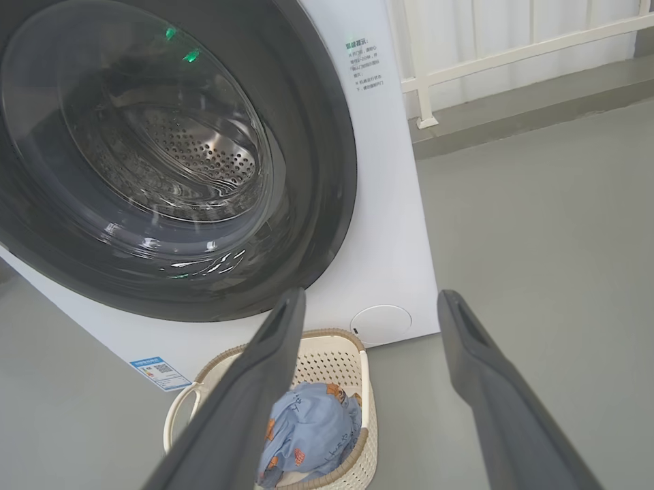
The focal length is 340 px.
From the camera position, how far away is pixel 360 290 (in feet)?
1.65

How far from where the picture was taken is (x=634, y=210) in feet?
2.06

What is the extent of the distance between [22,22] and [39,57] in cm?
3.8

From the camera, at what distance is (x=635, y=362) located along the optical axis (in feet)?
1.40

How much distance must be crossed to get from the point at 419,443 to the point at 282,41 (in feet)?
1.67

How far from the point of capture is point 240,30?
27.8 cm

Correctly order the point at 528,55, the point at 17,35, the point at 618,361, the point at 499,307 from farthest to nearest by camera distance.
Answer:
the point at 528,55, the point at 499,307, the point at 618,361, the point at 17,35

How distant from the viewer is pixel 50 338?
1.01m

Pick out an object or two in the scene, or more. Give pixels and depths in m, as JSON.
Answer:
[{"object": "door", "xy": [315, 171], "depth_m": 0.345}]

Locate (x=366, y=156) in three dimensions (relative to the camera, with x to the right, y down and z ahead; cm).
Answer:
(4.3, -9.9, 37.5)

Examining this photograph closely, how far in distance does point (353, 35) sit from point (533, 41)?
39.67 inches

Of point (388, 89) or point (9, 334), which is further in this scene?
point (9, 334)

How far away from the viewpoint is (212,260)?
0.46 metres

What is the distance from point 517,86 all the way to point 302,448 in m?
1.30

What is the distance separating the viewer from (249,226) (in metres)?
0.44

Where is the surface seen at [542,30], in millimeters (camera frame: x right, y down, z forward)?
(667, -669, 969)

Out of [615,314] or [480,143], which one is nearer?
[615,314]

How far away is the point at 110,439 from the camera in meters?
0.65
